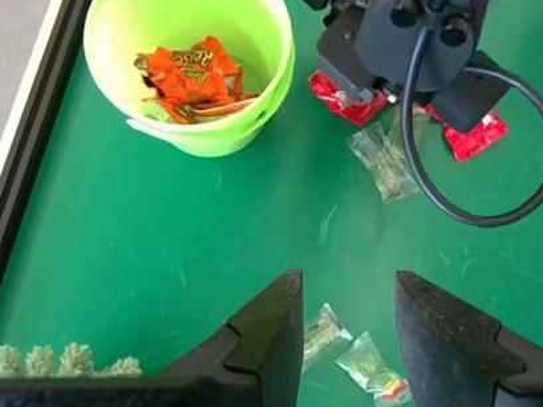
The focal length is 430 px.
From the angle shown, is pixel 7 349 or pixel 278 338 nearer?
pixel 278 338

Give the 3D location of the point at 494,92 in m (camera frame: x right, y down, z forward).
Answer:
(0.160, -0.080, 0.296)

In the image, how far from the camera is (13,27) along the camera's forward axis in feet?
4.443

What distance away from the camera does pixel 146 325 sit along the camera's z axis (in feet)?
1.268

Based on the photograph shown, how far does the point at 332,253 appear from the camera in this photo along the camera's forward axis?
398 millimetres

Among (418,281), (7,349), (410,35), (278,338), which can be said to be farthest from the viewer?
(7,349)

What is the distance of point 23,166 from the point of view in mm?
401

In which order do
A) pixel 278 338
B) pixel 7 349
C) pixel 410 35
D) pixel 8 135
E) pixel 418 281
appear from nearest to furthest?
pixel 278 338
pixel 418 281
pixel 410 35
pixel 7 349
pixel 8 135

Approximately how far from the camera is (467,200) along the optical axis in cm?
40.7

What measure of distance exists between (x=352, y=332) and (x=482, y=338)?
332mm

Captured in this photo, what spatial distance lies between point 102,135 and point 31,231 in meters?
0.107

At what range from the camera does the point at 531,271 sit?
39.3 centimetres

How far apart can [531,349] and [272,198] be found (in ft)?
1.149

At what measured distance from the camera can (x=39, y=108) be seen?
0.418 metres

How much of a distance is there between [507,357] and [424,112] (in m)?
0.400

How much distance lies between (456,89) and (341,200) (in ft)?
0.493

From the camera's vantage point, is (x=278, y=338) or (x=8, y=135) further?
(x=8, y=135)

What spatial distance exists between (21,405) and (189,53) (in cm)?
38.9

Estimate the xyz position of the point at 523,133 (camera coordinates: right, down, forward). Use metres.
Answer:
(0.260, -0.073, 0.421)

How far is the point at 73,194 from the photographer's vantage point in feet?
1.350

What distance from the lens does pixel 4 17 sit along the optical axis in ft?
4.470

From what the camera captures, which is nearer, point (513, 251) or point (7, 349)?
point (7, 349)

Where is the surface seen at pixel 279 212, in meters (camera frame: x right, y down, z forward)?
(0.008, 0.009, 0.407)
